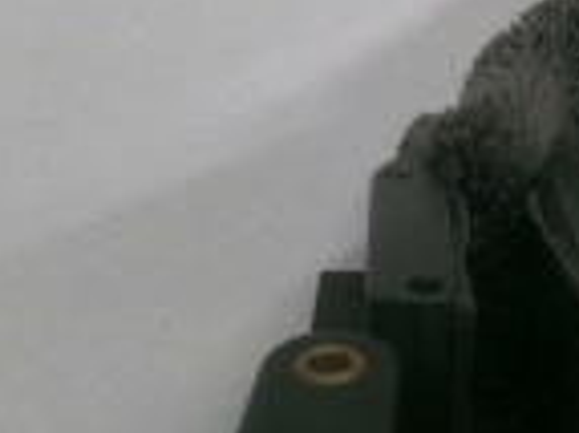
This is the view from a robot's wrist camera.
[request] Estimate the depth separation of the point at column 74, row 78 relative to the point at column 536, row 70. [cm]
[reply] Approximately 2.2 centimetres
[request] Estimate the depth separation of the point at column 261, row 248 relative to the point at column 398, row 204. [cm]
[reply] Approximately 2.5 centimetres
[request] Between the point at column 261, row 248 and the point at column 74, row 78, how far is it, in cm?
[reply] Approximately 3.4 centimetres
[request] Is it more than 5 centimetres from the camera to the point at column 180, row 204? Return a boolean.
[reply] True
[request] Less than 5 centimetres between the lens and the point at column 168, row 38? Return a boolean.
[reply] False
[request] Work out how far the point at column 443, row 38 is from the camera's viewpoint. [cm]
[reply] Approximately 13.2 centimetres
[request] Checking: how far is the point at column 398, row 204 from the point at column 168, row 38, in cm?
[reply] Approximately 5.0 centimetres
